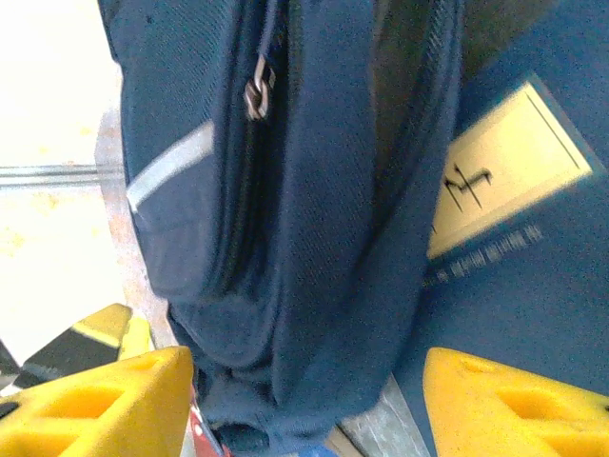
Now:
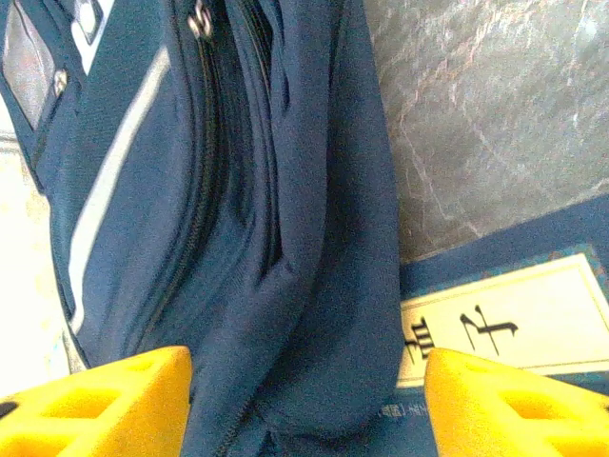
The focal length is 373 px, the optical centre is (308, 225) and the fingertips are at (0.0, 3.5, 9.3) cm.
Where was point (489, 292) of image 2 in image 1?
[462, 149]
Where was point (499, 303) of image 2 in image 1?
[471, 155]
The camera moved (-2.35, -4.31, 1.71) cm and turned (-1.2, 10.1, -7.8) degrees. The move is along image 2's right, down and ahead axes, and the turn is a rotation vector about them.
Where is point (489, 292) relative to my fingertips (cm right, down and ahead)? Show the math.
Same point in image 1: (462, 149)
Lens distortion: small
Corrected for the turn = (462, 149) rotated by (1.2, -10.1, 7.8) degrees = (399, 162)
Parallax in y = 162 − 292 = -130 px
Pixels from centre = 162 − 225 = -63 px
Depth = (focal length × move down − pixels from centre × move ahead) ÷ parallax = (373 × (-4.31) − (-63) × 1.71) ÷ (-130) = (-1607.63 − (-107.73)) ÷ (-130) = -1499.9 ÷ (-130) = 11.5 cm
Right of the camera = (x − centre x) × depth ÷ focal length = (489 − 308) × 11.5 ÷ 373 = 5.6 cm
Down from the camera = (y − centre y) × depth ÷ focal length = (292 − 225) × 11.5 ÷ 373 = 2.1 cm
Offset = (right, down, depth) − fingertips = (5.6, 2.1, 11.5) − (0.0, 3.5, 9.3) = (5.6, -1.4, 2.2) cm
Between the fingers? no
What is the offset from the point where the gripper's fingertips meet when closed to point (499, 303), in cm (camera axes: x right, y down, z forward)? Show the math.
Same point in image 1: (471, 155)
Lens distortion: small
Corrected for the turn = (471, 155) rotated by (1.2, -10.1, 7.8) degrees = (406, 169)
Parallax in y = 169 − 303 = -134 px
Pixels from centre = 169 − 225 = -56 px
Depth = (focal length × move down − pixels from centre × move ahead) ÷ parallax = (373 × (-4.31) − (-56) × 1.71) ÷ (-134) = (-1607.63 − (-95.76)) ÷ (-134) = -1511.87 ÷ (-134) = 11.3 cm
Right of the camera = (x − centre x) × depth ÷ focal length = (499 − 308) × 11.3 ÷ 373 = 5.8 cm
Down from the camera = (y − centre y) × depth ÷ focal length = (303 − 225) × 11.3 ÷ 373 = 2.4 cm
Offset = (right, down, depth) − fingertips = (5.8, 2.4, 11.3) − (0.0, 3.5, 9.3) = (5.8, -1.1, 2.0) cm
Between the fingers? no
